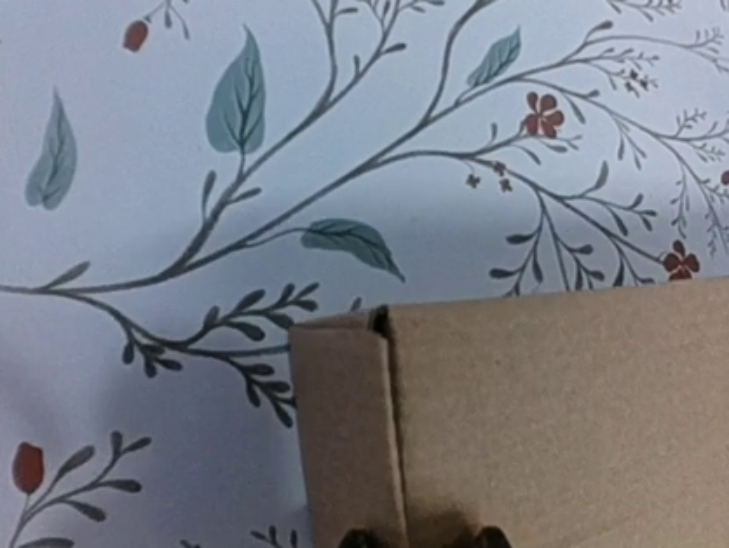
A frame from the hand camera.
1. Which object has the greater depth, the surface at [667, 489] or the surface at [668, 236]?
the surface at [668, 236]
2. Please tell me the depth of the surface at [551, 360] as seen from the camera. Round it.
4 in
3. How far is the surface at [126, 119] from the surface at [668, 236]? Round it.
7 in
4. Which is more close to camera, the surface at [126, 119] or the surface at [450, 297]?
the surface at [126, 119]
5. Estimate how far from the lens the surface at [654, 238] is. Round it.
7 in
